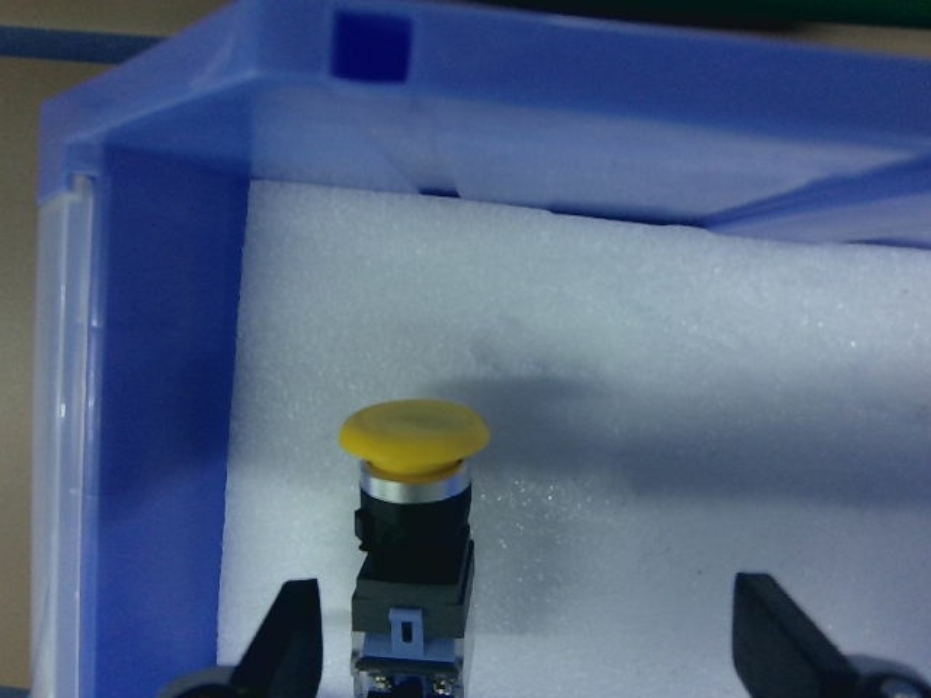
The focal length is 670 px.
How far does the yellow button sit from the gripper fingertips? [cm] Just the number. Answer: 4.5
